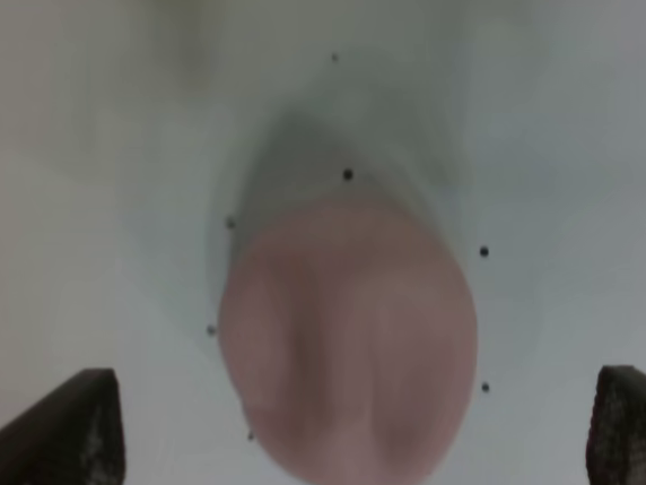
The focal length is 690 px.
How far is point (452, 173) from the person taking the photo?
18.2 centimetres

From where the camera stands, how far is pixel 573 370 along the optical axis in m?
0.194

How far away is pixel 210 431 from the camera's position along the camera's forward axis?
201 mm

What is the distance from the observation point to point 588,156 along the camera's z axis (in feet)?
0.592

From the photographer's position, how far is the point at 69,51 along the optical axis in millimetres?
177

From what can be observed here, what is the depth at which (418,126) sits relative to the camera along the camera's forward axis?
0.590 feet

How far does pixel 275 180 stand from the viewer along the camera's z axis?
184mm

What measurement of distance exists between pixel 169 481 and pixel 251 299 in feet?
0.227

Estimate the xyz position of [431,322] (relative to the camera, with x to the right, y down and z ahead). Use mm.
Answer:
(28, 20, 174)

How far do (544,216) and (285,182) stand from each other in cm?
7.0

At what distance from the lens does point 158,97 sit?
0.588 feet

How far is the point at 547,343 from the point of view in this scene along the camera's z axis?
0.630 feet

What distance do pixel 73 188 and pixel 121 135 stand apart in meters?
0.020

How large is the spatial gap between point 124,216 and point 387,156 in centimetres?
7.2

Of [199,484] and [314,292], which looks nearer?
[314,292]

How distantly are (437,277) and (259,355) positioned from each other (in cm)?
5.0

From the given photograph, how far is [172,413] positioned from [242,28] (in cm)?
10.9

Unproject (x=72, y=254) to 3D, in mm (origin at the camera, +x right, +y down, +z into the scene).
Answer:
(-68, 3, 190)

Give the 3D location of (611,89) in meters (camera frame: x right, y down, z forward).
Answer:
(0.074, -0.039, 0.177)
